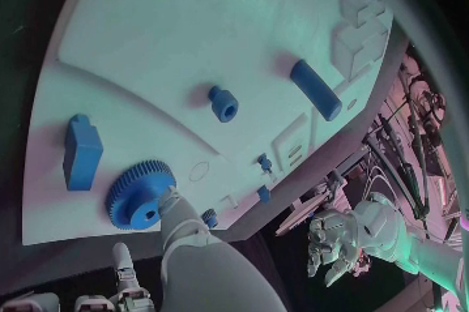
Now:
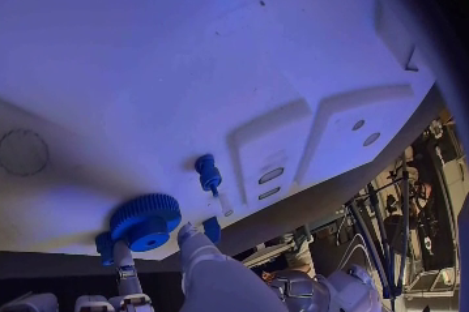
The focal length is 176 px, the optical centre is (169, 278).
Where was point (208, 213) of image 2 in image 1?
[260, 183]
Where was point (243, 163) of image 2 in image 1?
[280, 152]
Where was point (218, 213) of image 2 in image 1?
[267, 182]
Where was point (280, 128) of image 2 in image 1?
[295, 131]
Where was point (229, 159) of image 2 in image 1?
[272, 152]
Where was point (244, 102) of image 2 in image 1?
[278, 128]
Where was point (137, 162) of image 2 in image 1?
[236, 166]
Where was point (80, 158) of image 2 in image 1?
[217, 169]
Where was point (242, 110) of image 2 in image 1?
[277, 131]
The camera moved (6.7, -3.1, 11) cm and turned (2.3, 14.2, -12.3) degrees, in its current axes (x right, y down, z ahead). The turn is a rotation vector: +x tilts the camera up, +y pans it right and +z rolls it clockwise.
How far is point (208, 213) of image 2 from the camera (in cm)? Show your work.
Same point in image 1: (260, 183)
Lens distortion: too large to triangulate
Depth by eye ≈ 18.6 cm
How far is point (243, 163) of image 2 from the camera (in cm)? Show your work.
Same point in image 1: (280, 152)
Lens distortion: too large to triangulate
Depth by eye ≈ 10.2 cm
